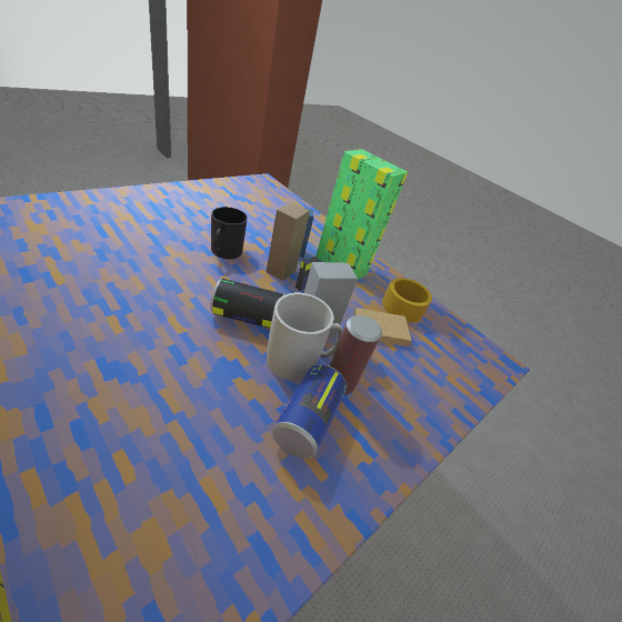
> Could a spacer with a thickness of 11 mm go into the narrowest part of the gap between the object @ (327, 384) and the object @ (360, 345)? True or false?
False.
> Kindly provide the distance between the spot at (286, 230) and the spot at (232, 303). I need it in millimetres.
About 189 mm.
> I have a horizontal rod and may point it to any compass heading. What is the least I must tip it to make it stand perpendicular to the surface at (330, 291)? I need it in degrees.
About 0°.
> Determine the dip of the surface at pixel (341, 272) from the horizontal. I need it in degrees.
About 1°.
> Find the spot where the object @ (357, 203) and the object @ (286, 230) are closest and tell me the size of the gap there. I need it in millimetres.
About 87 mm.
